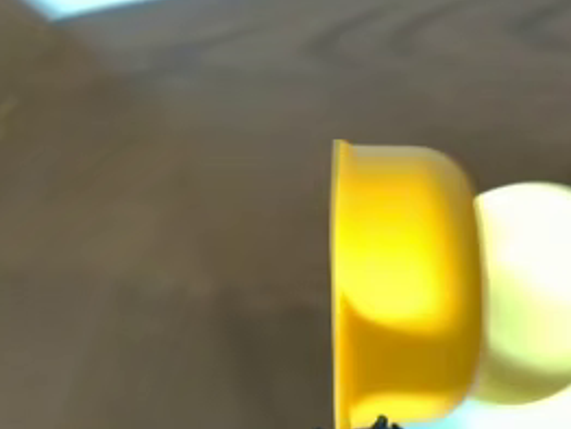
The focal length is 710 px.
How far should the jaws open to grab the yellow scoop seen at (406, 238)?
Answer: 0.9 inches
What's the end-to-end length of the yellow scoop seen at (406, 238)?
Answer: 1.8 inches
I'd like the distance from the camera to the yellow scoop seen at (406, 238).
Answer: 4.2 inches
